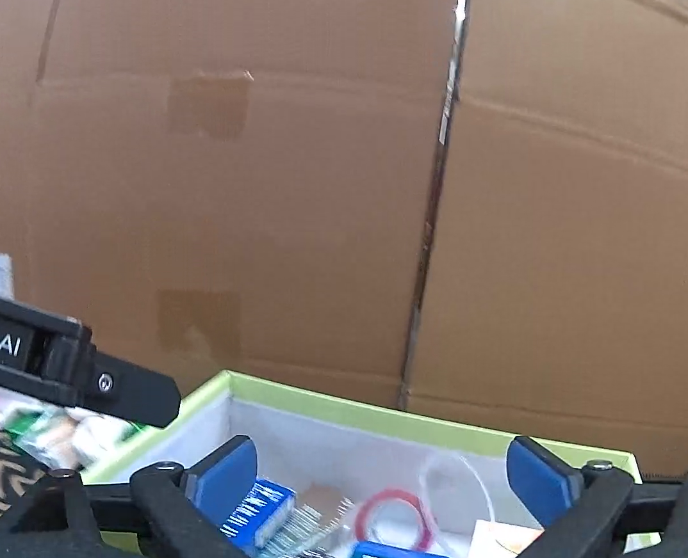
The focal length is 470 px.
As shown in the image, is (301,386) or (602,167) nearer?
(602,167)

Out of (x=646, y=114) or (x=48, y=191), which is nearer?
(x=646, y=114)

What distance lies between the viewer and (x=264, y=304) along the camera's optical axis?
321mm

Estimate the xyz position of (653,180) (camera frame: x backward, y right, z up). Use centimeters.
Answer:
(-26.3, 20.5, 7.0)

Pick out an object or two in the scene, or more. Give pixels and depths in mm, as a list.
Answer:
- tape roll (393,517): 273 mm
- blue packet (259,510): 236 mm
- box (358,416): 272 mm

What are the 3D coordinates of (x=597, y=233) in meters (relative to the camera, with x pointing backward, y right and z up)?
(-0.277, 0.165, 0.032)

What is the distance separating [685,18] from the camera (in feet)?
0.772

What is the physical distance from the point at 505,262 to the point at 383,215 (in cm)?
8.5

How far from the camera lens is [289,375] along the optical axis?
0.329m

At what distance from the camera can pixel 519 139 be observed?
0.277 meters

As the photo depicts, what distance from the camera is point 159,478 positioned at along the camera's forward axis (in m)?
0.077

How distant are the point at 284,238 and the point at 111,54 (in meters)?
0.195

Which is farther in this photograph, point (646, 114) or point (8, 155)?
point (8, 155)

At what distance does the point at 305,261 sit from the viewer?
0.313 metres

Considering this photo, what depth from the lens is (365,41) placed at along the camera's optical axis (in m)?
0.279

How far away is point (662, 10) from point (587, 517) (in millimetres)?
346

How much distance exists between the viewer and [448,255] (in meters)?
0.302

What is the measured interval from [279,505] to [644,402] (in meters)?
0.268
